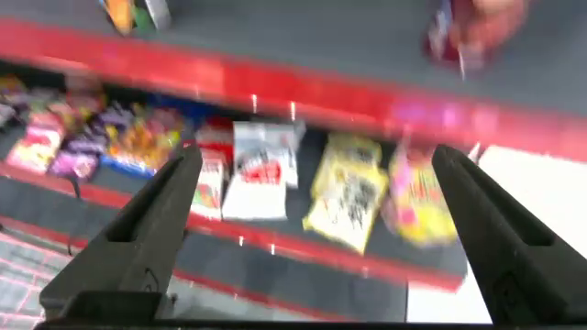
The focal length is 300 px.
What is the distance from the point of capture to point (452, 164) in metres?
0.111

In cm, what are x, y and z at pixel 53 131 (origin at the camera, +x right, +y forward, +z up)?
(-59.9, 75.3, 8.5)

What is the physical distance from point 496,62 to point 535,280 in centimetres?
28.8

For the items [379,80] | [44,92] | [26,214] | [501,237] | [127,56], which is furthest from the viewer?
[26,214]

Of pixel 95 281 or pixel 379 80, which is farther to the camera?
pixel 379 80

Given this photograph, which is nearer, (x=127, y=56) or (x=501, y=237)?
(x=501, y=237)

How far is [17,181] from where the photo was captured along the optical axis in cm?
116.8

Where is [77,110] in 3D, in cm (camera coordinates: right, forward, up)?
(-57.4, 80.1, 14.6)

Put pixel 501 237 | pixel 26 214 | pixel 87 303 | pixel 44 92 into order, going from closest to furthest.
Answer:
pixel 87 303 < pixel 501 237 < pixel 44 92 < pixel 26 214

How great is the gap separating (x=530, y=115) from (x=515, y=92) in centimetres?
2.5

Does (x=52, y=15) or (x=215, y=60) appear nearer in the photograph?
(x=215, y=60)

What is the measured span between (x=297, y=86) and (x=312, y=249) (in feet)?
1.405

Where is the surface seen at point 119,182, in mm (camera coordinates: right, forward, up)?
(-402, 698, -40)

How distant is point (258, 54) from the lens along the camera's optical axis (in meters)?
0.291

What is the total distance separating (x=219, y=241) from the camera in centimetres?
104.3

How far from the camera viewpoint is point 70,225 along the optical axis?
1.085m

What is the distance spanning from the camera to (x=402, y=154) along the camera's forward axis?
0.532 m

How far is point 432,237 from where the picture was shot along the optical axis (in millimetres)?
606

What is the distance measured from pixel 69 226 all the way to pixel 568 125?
1.345m

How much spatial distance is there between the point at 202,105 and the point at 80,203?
70.7 cm

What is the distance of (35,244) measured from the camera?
1.117 meters

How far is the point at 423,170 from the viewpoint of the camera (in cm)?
52.8

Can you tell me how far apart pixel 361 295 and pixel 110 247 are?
3.279 ft
